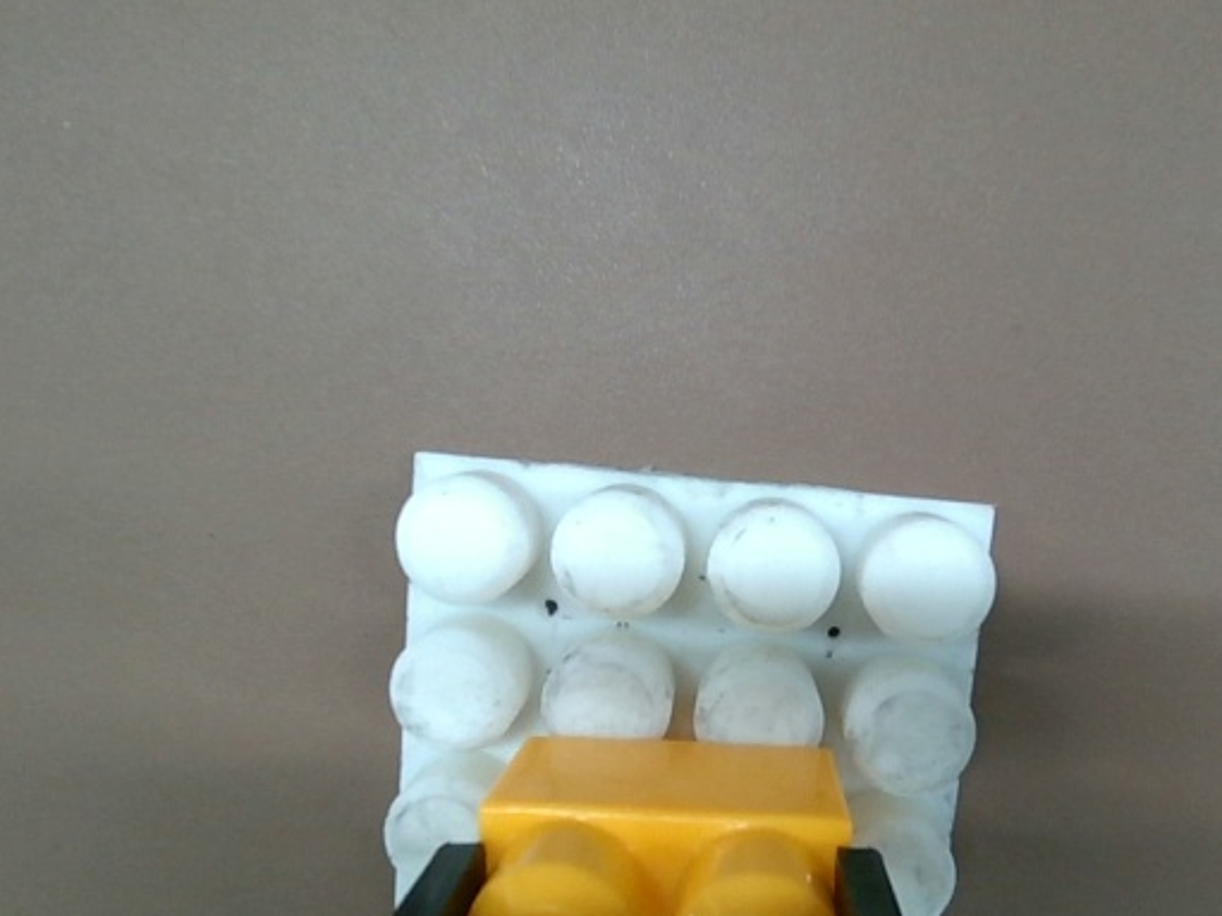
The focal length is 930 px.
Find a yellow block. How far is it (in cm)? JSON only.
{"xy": [658, 859], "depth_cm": 15.2}
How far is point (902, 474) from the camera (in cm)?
20.4
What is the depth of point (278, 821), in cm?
21.8
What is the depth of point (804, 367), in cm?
20.1
